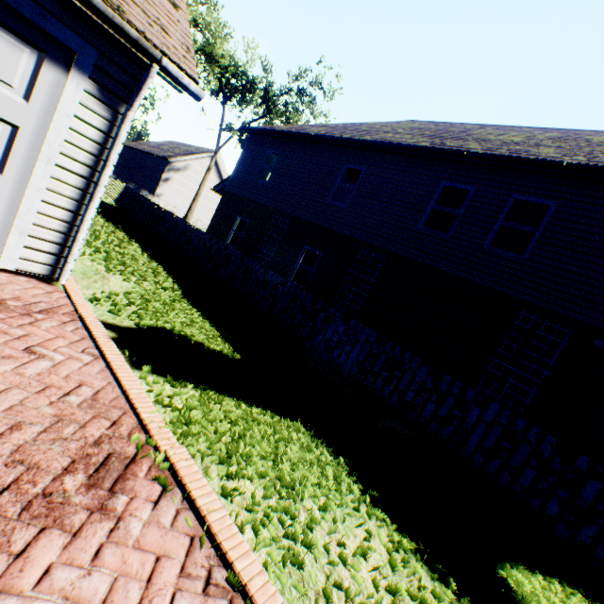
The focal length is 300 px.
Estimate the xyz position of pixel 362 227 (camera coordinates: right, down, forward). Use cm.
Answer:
(218, -266, 1083)

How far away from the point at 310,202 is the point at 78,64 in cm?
949

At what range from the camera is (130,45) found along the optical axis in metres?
3.69

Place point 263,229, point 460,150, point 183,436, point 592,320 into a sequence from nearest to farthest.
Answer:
point 183,436, point 592,320, point 460,150, point 263,229

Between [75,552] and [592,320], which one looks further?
[592,320]

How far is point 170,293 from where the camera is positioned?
628 cm

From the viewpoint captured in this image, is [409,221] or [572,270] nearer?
[572,270]

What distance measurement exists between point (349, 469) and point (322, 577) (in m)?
1.34

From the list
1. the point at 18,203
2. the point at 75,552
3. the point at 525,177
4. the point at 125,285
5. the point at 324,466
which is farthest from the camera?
the point at 525,177

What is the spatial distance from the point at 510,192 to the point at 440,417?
6.62 metres

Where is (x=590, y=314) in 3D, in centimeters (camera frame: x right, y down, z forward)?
(651, 29, 682)

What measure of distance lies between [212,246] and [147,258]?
11.0ft

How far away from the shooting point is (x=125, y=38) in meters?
3.58

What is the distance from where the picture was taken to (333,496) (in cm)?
307

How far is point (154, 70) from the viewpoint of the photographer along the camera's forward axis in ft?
12.8

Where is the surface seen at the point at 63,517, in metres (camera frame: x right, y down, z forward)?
(-1.42, 1.28, 1.80)

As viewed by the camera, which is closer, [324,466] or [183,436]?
[183,436]

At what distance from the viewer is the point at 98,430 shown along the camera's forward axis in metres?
2.48

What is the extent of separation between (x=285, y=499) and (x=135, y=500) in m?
1.26

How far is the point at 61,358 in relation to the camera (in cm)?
307

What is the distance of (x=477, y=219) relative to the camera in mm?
8633

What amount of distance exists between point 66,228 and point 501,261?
9451mm

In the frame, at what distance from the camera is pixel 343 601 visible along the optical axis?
2.17 metres
